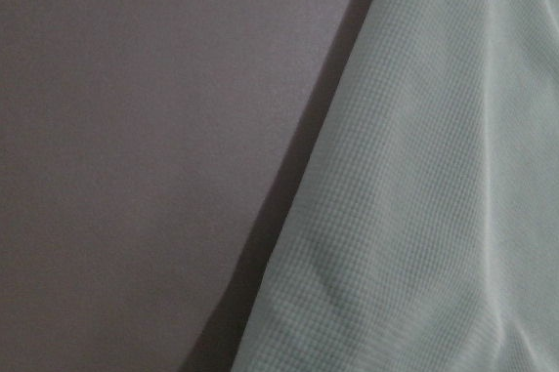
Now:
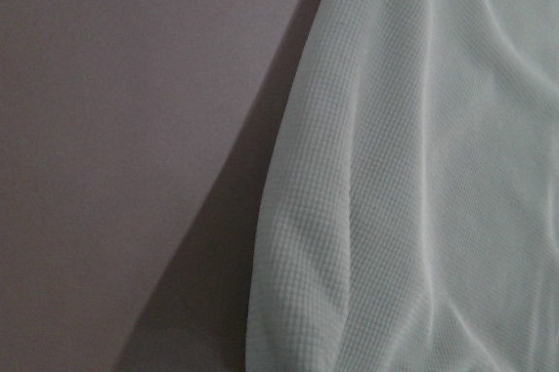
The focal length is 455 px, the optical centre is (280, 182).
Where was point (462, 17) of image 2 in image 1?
[520, 18]
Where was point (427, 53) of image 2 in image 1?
[488, 56]
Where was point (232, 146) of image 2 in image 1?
[286, 160]
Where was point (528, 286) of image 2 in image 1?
out of view
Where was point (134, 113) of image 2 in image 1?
[186, 125]
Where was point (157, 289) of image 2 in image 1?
[211, 316]
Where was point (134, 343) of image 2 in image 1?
out of view
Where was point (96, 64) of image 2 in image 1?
[146, 73]
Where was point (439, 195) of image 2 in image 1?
[500, 209]
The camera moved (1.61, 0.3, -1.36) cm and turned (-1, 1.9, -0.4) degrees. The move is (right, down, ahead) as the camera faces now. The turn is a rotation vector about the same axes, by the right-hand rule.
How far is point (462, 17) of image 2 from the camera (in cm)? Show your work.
Same point in image 1: (520, 18)
Lens distortion: small
Without the rotation = (520, 18) rotated by (1, -1.9, 0.4) degrees = (504, 13)
Disparity in x = 504 - 462 = 42 px
Pixels from centre = 504 - 280 = 224 px
Depth = (focal length * move right - pixels from centre * move ahead) / disparity = (455 * 1.61 - 224 * (-1.36)) / 42 = (732.55 - (-304.64)) / 42 = 1037.19 / 42 = 24.7 cm
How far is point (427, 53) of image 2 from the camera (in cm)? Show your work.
Same point in image 1: (488, 56)
Lens distortion: small
Without the rotation = (488, 56) rotated by (1, -1.9, 0.4) degrees = (472, 51)
Disparity in x = 472 - 427 = 45 px
Pixels from centre = 472 - 280 = 192 px
Depth = (focal length * move right - pixels from centre * move ahead) / disparity = (455 * 1.61 - 192 * (-1.36)) / 45 = (732.55 - (-261.12)) / 45 = 993.67 / 45 = 22.1 cm
